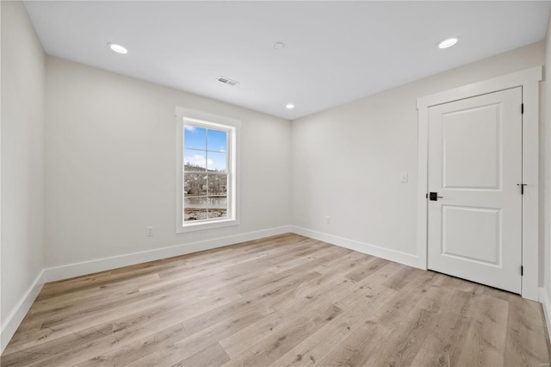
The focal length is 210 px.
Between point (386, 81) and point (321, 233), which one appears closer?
point (386, 81)

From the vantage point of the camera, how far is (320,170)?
4168 millimetres

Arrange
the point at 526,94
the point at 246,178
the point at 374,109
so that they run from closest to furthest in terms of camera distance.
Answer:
the point at 526,94
the point at 374,109
the point at 246,178

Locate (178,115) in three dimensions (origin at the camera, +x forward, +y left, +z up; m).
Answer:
(3.25, 1.48, 1.05)

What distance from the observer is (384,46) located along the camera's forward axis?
7.25 feet

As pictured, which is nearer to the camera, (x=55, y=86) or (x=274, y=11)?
(x=274, y=11)

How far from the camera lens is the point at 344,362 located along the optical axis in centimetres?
133

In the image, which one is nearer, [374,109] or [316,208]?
[374,109]

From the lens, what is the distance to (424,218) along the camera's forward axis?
2.79 metres

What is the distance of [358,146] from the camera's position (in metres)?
3.54

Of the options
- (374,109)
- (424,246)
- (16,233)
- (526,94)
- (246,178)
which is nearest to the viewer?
(16,233)

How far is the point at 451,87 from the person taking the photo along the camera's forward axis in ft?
8.55

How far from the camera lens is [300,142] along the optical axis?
181 inches

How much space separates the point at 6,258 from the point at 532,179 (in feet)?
14.7

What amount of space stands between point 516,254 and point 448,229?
1.87 feet

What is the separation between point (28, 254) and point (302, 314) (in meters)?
2.52

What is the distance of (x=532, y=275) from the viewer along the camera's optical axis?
2.07 meters

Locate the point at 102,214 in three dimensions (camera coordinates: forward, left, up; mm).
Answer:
(2672, 2165, -383)

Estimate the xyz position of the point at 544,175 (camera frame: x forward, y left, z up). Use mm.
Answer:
(2010, -2539, 77)

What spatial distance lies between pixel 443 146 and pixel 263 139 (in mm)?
2908

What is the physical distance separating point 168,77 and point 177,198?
1.70m

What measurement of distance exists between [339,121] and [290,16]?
228cm

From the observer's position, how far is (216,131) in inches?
152
